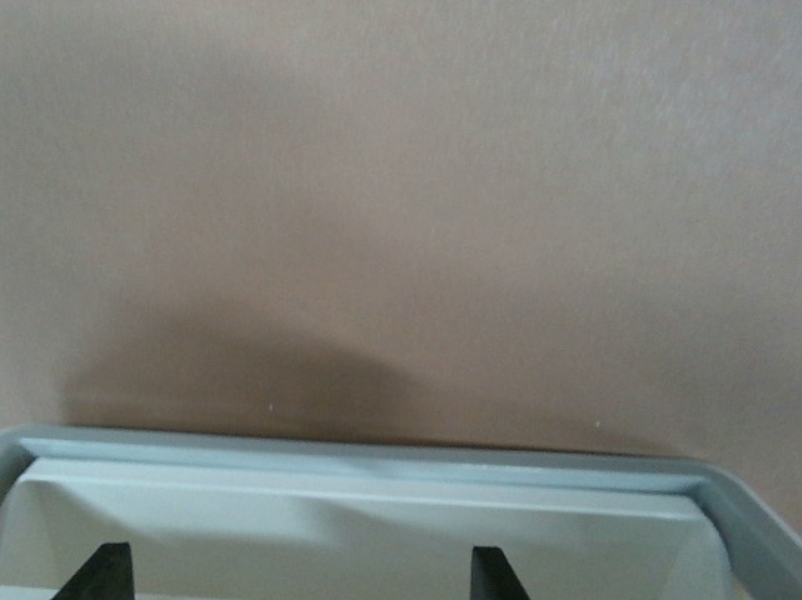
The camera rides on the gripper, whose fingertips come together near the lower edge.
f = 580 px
Question: how much the gripper must go left-right, up-down and front-back for touching the pulled-out drawer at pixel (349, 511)? In metres, please. A rough figure will do.
Answer: right by 0.01; up by 0.00; forward by 0.04

